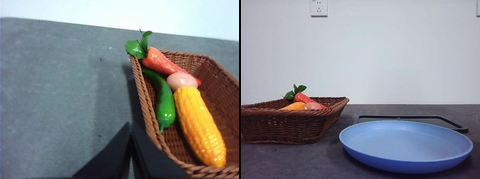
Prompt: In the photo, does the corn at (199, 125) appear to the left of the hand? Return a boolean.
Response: False

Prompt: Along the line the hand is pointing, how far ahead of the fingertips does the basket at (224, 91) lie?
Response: 21.5 centimeters

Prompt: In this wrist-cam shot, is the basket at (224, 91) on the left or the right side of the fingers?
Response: Right

